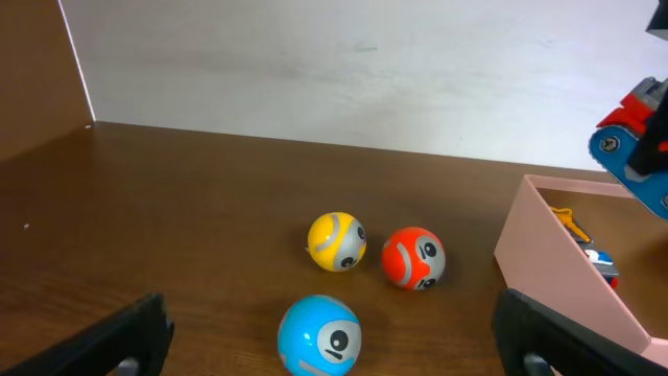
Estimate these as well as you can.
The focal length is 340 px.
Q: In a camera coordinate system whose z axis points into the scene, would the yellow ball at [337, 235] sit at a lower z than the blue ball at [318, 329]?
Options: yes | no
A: no
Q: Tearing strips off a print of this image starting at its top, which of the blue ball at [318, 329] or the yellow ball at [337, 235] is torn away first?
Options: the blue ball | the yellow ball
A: the yellow ball
